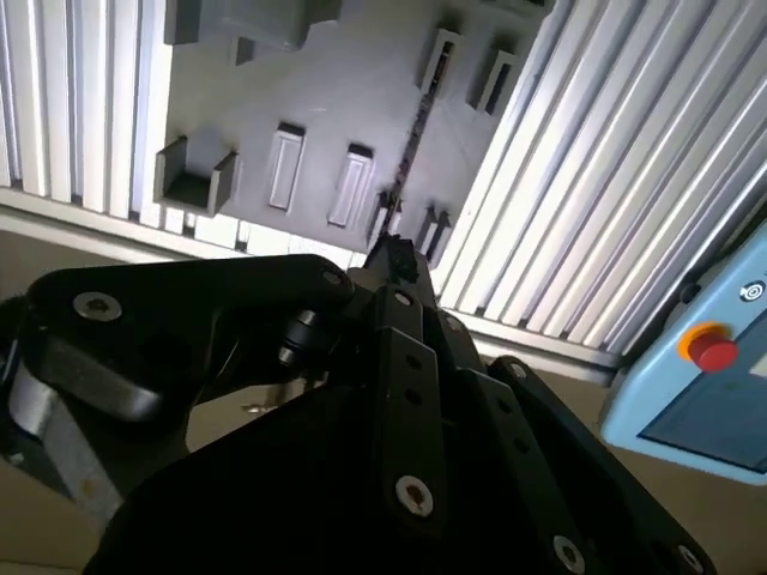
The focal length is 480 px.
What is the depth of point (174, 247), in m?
0.36
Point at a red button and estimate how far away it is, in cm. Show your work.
Location: (712, 350)
Endpoints: (698, 336), (728, 366)
Apparent size = sqrt((728 - 698)^2 + (366 - 336)^2) = 42 px
Real size: about 2.9 cm
Depth = focal length * real size / apparent size = 480 * 2.9 / 42 = 33.1 cm
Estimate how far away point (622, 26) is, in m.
0.28
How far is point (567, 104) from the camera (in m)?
0.31
